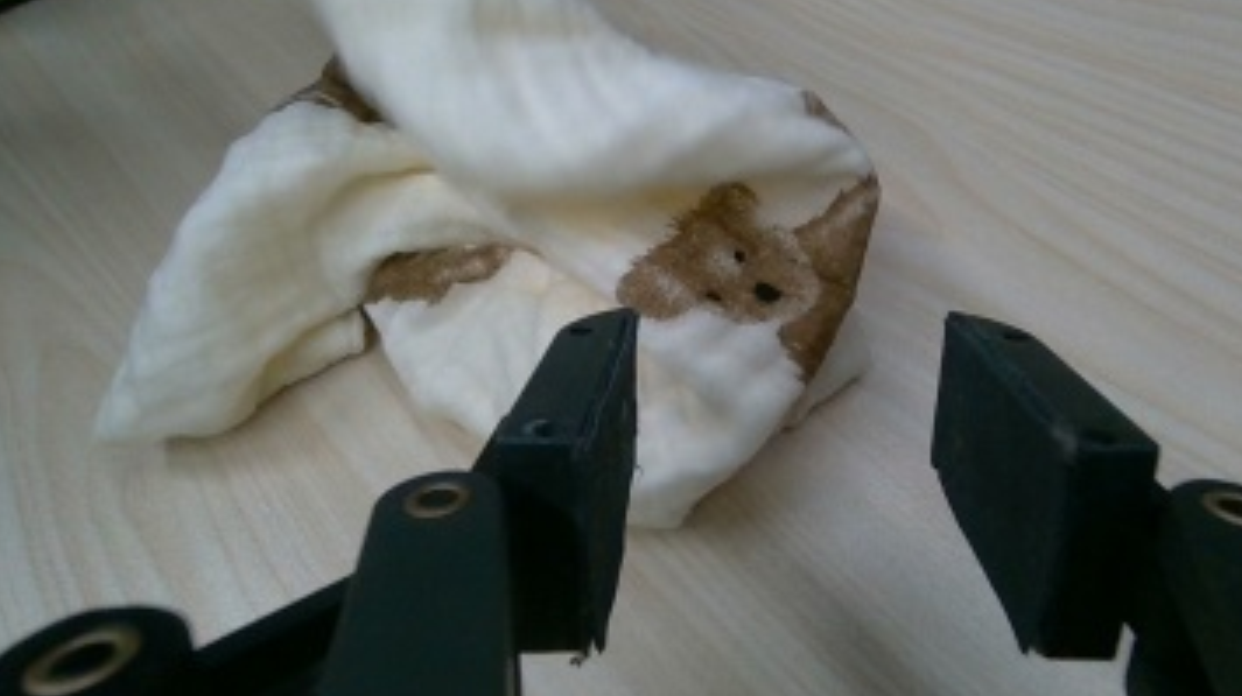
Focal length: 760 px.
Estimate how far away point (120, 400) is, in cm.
15.9
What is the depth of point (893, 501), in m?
0.146
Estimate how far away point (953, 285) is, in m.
0.174
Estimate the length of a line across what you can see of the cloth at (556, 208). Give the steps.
Real size ≈ 13.1 cm
Edges: (228, 157), (861, 256)
Apparent size = sqrt((861 - 228)^2 + (256 - 157)^2) = 641 px
